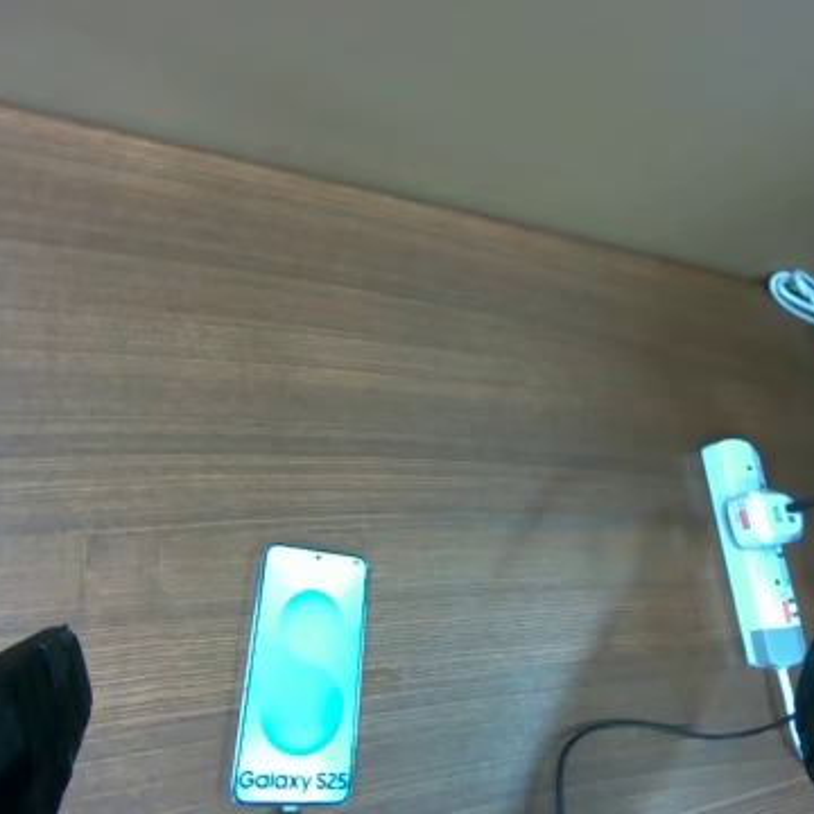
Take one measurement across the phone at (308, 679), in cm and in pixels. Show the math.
Real size ≈ 7.0 cm
Edges: (247, 672), (361, 686)
Size in the image = sqrt((361 - 247)^2 + (686 - 672)^2) = 115 px
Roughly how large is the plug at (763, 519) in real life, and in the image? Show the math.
Real size ≈ 5.6 cm
Edges: (732, 526), (796, 513)
Size in the image = sqrt((796 - 732)^2 + (526 - 513)^2) = 65 px
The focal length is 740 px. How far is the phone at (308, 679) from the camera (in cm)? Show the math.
Depth = focal length * real size / size in the image = 740 * 7.0 / 115 = 45.0 cm
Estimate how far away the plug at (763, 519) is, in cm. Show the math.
Depth = focal length * real size / size in the image = 740 * 5.6 / 65 = 63.8 cm
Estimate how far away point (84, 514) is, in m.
0.413
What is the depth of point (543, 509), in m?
0.578
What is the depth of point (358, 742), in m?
0.443
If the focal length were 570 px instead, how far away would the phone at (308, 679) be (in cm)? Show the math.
Depth = focal length * real size / size in the image = 570 * 7.0 / 115 = 34.7 cm
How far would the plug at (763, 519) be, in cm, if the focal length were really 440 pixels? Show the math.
Depth = focal length * real size / size in the image = 440 * 5.6 / 65 = 37.9 cm
